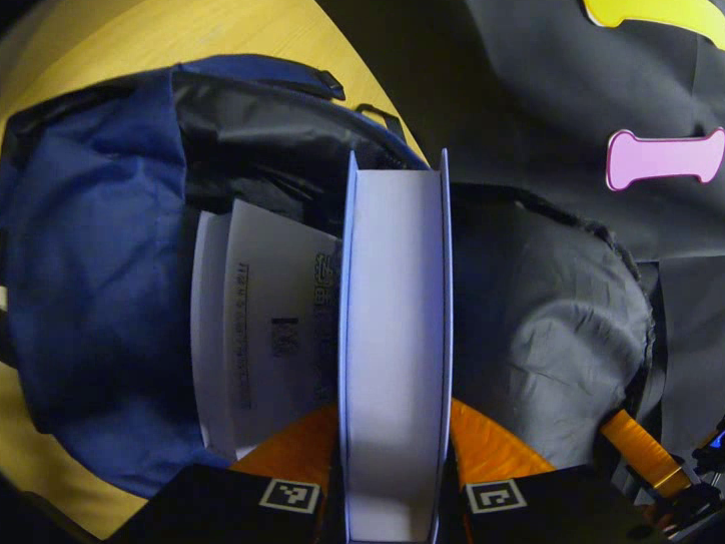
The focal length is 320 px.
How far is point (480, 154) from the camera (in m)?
0.525
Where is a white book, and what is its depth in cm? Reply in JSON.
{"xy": [386, 372], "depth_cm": 10.6}
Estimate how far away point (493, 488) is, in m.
0.060
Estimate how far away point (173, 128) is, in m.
0.117
